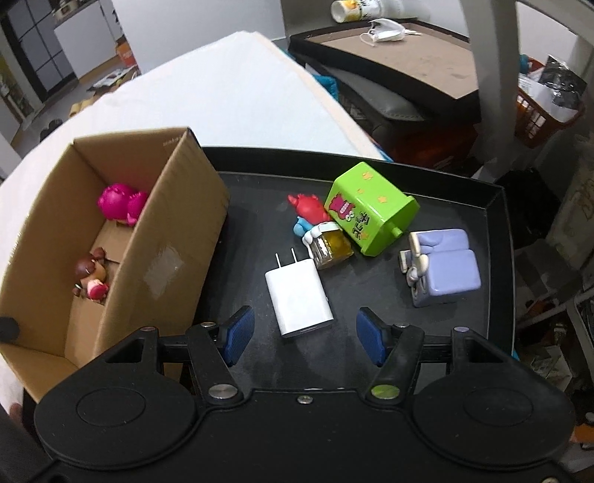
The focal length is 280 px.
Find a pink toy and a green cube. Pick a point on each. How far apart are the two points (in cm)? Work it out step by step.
Pink toy: at (120, 203), depth ≈ 20.5 cm
Green cube: at (370, 208), depth ≈ 17.0 cm
Gap across the image ≈ 20.6 cm
Depth gap = 20.5 − 17.0 = 3.5 cm
Distance = √(gap across the image² + depth gap²) = √(20.6² + 3.5²) = 20.9 cm
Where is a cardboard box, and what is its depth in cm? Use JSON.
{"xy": [159, 260], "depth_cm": 13.8}
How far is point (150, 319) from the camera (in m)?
0.132
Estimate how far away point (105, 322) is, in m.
0.102
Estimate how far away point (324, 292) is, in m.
0.180
